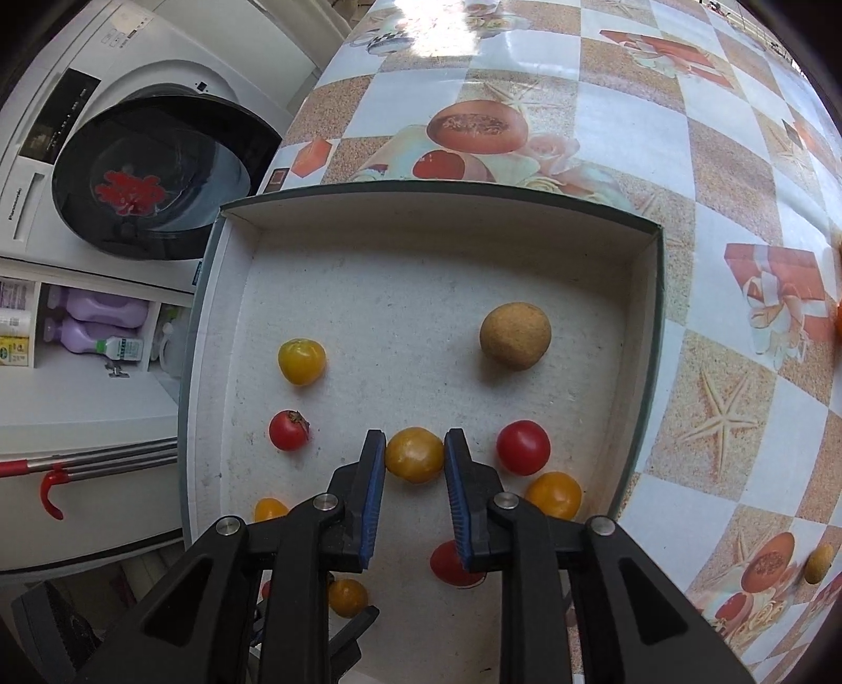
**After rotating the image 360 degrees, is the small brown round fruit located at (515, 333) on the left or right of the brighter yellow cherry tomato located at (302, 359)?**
right

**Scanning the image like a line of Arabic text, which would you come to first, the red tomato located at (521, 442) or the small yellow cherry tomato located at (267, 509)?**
the red tomato

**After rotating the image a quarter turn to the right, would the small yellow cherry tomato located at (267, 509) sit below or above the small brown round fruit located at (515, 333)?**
above

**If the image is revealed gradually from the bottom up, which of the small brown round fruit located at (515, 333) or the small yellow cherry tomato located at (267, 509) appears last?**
the small brown round fruit

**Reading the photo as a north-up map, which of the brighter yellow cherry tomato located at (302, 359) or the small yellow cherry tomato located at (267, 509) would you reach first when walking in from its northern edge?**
the brighter yellow cherry tomato

